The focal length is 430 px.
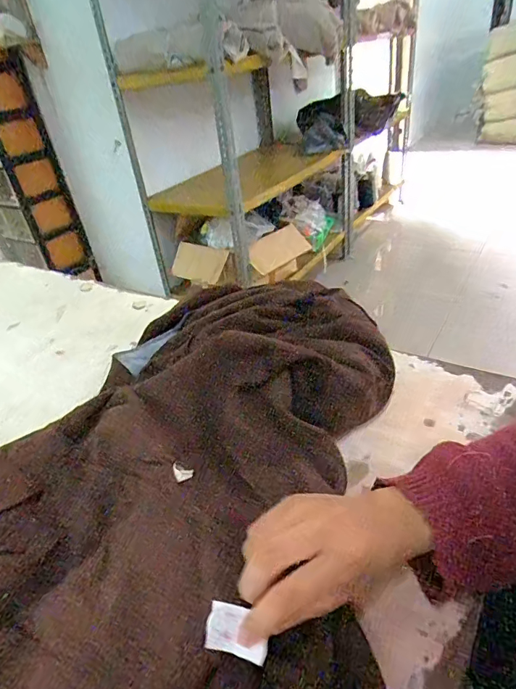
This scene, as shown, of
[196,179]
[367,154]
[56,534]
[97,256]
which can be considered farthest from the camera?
[367,154]

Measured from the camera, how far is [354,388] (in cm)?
42.5

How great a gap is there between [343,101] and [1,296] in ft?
6.072

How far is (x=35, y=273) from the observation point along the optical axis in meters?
0.928

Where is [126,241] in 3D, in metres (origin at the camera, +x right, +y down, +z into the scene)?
(-0.639, -0.501, 2.111)

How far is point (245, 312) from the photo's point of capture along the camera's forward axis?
0.518m

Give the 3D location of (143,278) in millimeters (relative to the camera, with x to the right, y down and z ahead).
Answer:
(-585, -336, 2229)

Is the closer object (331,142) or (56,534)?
(56,534)

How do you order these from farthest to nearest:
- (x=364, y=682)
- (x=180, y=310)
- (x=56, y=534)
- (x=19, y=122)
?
(x=19, y=122), (x=180, y=310), (x=56, y=534), (x=364, y=682)

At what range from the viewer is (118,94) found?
5.243 feet

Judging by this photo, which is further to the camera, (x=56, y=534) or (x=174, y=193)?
(x=174, y=193)

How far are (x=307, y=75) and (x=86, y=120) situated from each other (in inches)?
37.24

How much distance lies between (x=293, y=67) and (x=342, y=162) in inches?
21.27

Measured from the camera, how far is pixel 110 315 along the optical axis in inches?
29.15

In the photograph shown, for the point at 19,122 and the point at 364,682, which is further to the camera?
the point at 19,122

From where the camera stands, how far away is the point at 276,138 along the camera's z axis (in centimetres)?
217.0

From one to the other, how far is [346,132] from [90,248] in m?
1.370

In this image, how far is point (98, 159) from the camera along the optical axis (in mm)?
1855

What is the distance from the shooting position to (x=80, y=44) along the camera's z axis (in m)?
1.517

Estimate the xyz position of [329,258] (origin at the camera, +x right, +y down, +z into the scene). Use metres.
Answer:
(0.371, -0.446, 2.261)

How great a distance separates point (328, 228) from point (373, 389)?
194.0 centimetres

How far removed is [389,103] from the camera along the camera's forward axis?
2.470m

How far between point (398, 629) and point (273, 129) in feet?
7.402
